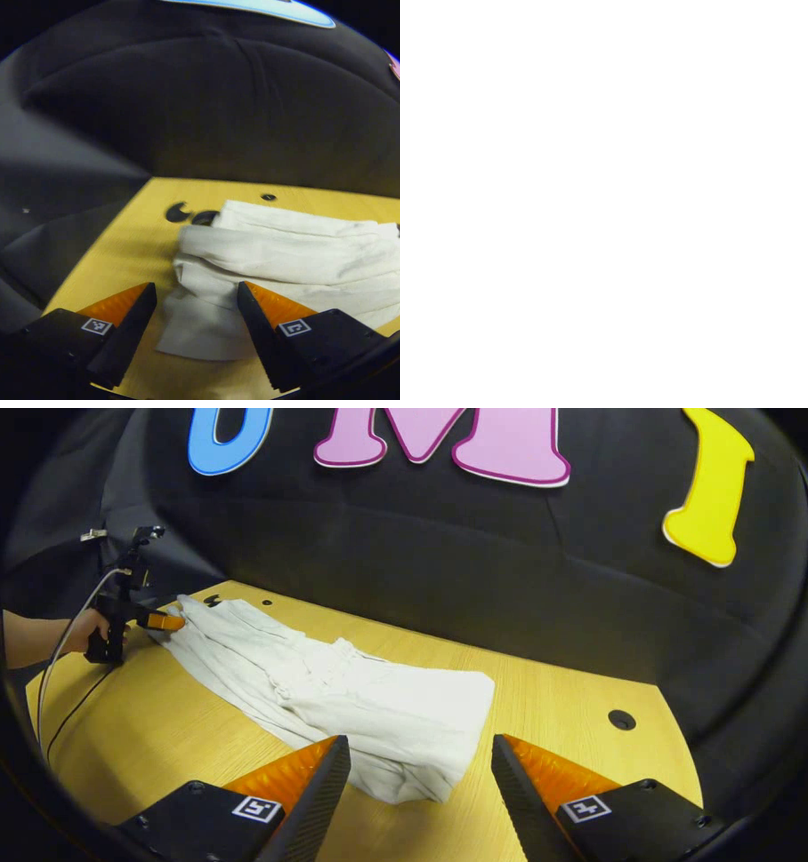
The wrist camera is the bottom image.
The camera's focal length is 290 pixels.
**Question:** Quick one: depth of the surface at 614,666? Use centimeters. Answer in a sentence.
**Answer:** The distance from the camera to the surface at 614,666 is 42.2 cm.

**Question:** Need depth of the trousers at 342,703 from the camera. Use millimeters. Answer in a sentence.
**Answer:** Seen from the camera, the trousers at 342,703 lies at a depth of 329 mm.

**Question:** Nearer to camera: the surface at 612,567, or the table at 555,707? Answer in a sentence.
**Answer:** Of the two, the surface at 612,567 and the table at 555,707, the one nearest the camera is the surface at 612,567.

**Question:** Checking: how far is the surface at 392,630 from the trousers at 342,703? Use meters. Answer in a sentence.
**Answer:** As the crow flies, the surface at 392,630 to the trousers at 342,703 is 0.254 m.

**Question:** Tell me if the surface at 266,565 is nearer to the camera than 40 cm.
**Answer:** Nope.

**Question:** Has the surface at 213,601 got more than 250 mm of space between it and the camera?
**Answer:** Yep.

